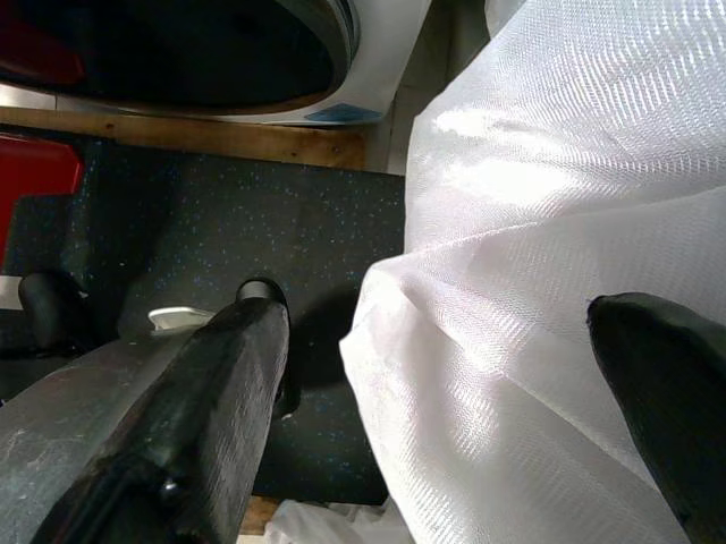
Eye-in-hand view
**Where along the depth axis is pixel x=681, y=328, counting from the camera?**
about 7 centimetres

**How far into the scene is pixel x=145, y=177, counting from the camera?**
about 61 centimetres

**Would pixel x=668, y=122 be more than 20 centimetres from the camera in this shot? Reply YES or NO.**
NO

**What distance separates pixel x=537, y=103 from the camera?**
about 15 centimetres

**Estimate how far from the lens pixel x=221, y=319 is.**
about 8 centimetres

**So how far away from us is pixel x=593, y=90 in this picture?**
about 12 centimetres

**Between pixel x=593, y=90 and pixel x=221, y=319, how far is it?**
about 11 centimetres

